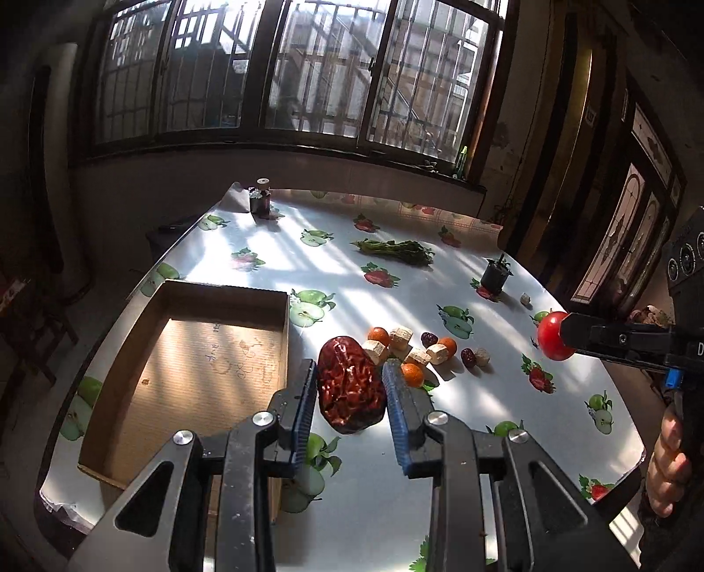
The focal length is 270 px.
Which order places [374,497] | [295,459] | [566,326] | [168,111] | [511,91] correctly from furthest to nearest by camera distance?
[168,111] → [511,91] → [374,497] → [566,326] → [295,459]

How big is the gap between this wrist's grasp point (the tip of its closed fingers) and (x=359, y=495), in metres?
0.179

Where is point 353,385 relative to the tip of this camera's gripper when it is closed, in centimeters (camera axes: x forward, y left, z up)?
(-2.0, -0.1, -0.3)

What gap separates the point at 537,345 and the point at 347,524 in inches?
18.94

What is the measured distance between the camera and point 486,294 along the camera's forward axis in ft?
1.872

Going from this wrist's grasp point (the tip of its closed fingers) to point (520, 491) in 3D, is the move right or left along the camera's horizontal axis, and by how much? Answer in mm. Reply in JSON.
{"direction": "right", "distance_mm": 42}

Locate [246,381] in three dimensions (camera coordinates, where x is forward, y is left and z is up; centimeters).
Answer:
(29.1, 12.2, -10.0)

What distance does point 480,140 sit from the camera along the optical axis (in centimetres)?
120.9

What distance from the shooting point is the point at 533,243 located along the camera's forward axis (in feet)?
4.225

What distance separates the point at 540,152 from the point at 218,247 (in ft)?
5.608

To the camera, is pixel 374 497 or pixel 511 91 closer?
pixel 374 497

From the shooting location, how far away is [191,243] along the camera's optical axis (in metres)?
0.487

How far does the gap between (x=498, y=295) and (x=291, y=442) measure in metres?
0.629

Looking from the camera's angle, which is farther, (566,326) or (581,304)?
(581,304)

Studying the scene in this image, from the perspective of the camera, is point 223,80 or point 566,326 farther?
point 223,80

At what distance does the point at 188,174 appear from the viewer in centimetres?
117.1

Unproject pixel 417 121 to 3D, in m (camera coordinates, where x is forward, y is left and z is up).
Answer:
(1.271, -0.380, 0.994)

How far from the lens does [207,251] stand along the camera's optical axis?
0.498 metres

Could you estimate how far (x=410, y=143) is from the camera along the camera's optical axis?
4.397 ft

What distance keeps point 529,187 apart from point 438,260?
120.4 cm

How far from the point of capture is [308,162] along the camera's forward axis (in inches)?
48.69

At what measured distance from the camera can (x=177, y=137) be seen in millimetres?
1130

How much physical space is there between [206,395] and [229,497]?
0.847 feet

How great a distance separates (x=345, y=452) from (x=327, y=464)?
2.4 cm

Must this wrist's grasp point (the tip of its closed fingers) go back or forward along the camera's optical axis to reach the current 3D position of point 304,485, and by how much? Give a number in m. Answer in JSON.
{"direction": "forward", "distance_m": 0.081}

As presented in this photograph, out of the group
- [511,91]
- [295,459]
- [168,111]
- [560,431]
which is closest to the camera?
[295,459]

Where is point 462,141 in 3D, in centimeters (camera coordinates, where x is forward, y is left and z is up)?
(130.0, -65.5, 90.7)
